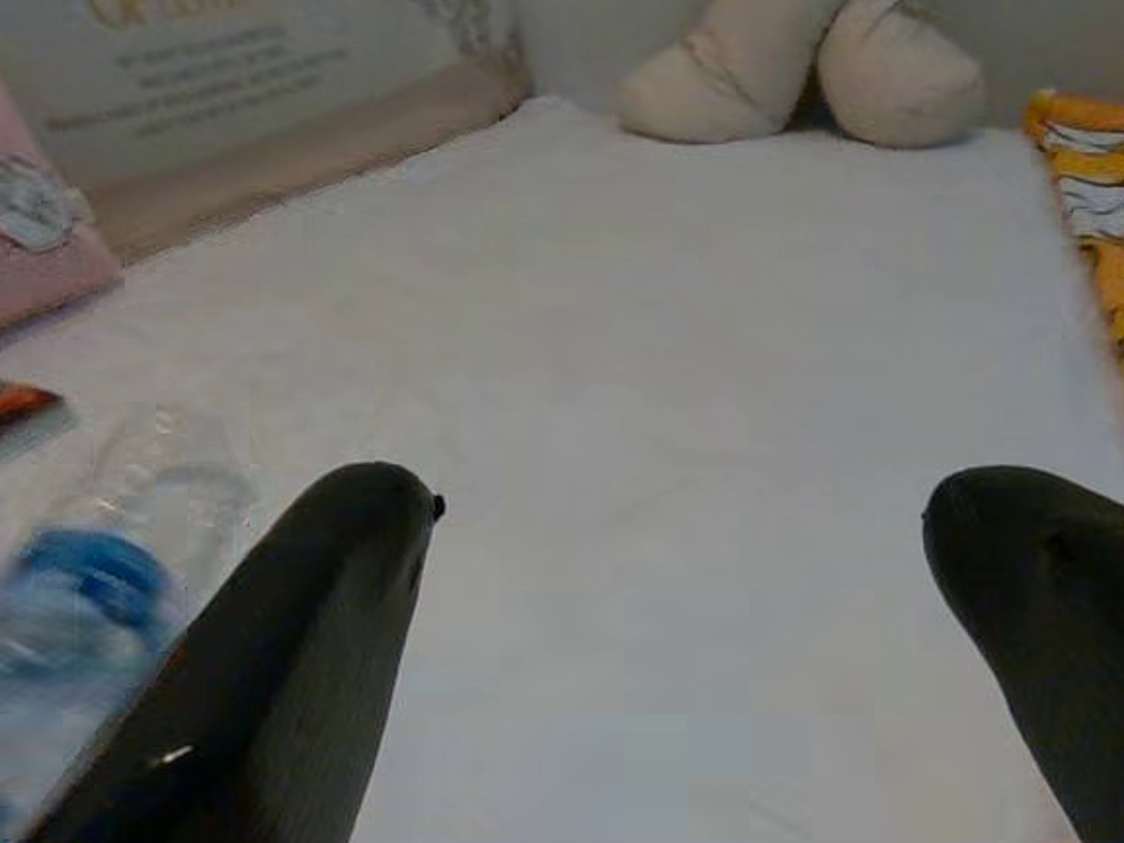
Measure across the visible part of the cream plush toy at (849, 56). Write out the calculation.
Actual size ≈ 38.2 cm
Endpoints: (658, 56), (966, 56)
Size in pixels = 966 − 658 = 308 px
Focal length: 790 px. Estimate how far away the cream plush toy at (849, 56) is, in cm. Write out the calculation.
Distance = focal length × actual size ÷ size in pixels = 790 × 38.2 ÷ 308 = 98.0 cm
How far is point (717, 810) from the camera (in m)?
0.26
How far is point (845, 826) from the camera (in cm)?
25.6
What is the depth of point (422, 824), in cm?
26.8
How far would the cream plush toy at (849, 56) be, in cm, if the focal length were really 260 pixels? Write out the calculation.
Distance = focal length × actual size ÷ size in pixels = 260 × 38.2 ÷ 308 = 32.2 cm
